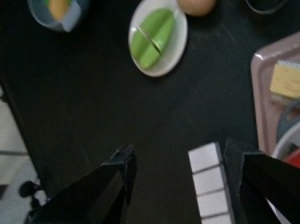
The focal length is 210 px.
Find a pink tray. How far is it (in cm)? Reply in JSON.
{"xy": [299, 53], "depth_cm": 27.5}
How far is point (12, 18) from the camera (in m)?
0.498
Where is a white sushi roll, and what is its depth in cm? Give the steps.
Position in the image: (214, 195)
Edge pixels: (196, 195), (228, 189)
Size in pixels = sqrt((228 - 196)^2 + (195 - 189)^2) = 33 px
True size: about 4.1 cm
Depth = focal length * true size / size in pixels = 210 * 4.1 / 33 = 26.1 cm
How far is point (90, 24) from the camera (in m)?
0.410
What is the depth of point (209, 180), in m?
0.274
